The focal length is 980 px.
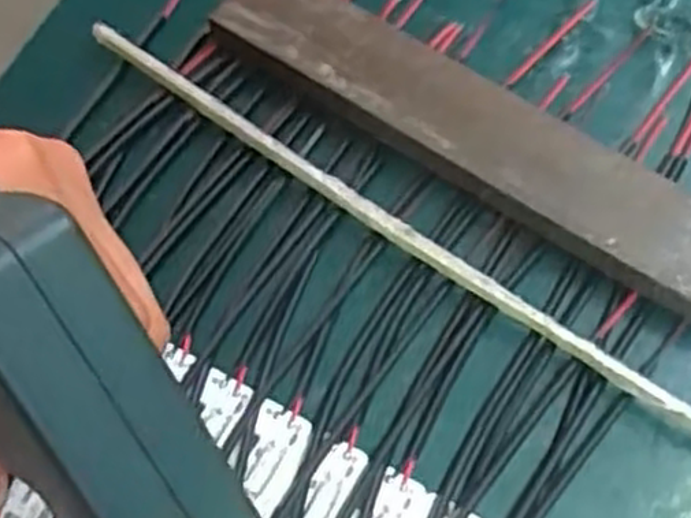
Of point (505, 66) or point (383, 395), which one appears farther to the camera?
point (505, 66)

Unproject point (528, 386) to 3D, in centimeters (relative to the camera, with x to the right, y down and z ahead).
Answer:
(5.8, 4.0, 31.1)

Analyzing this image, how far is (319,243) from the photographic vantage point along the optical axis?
0.330m

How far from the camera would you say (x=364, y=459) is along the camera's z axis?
305 millimetres

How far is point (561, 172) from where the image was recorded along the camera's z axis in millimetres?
317

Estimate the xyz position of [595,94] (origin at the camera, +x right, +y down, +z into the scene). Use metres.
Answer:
(0.091, -0.060, 0.348)

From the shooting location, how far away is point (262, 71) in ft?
1.162

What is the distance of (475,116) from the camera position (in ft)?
1.063

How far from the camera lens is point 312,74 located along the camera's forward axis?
13.21 inches

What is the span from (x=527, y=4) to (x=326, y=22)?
0.262 feet

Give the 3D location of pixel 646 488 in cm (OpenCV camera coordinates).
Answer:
(9.3, 7.0, 30.2)

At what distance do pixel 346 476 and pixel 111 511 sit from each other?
129mm

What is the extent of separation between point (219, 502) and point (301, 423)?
111mm

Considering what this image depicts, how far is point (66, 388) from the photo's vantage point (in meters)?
0.180

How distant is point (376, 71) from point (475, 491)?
0.142 meters

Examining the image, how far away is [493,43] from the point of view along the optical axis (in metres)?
0.356

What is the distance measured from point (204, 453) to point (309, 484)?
11.3 cm

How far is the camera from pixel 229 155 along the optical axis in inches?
13.55

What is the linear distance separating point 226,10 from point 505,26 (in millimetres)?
103
